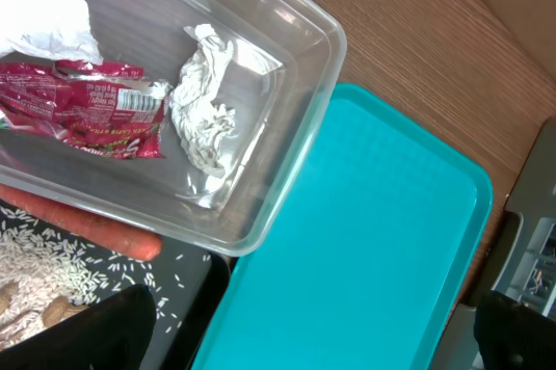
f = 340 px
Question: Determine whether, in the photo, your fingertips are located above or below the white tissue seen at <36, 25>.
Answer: below

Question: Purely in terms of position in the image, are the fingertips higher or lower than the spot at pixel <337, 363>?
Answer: higher

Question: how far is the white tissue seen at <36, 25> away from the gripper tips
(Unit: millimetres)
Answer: 279 mm

